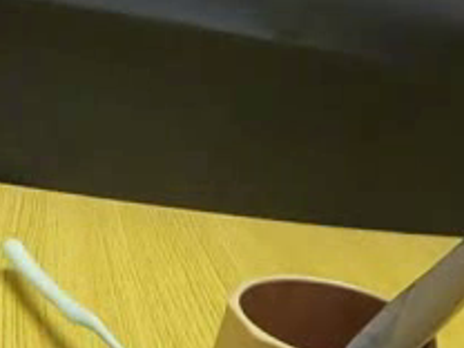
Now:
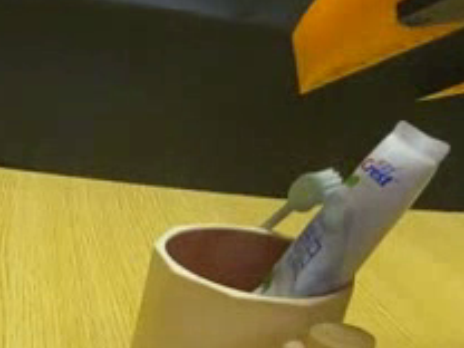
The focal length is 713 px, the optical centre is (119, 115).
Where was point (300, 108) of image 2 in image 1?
[340, 137]
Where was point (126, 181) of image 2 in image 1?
[161, 206]
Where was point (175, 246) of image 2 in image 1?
[243, 298]
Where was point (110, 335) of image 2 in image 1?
out of view
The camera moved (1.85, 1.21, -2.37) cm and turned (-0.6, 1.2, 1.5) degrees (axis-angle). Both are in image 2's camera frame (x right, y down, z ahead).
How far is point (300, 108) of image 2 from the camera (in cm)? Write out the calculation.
Same point in image 1: (340, 137)
Lens distortion: too large to triangulate
Depth ≈ 64.0 cm
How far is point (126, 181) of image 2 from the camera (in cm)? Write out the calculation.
Same point in image 1: (161, 206)
Lens distortion: too large to triangulate
Depth ≈ 64.6 cm
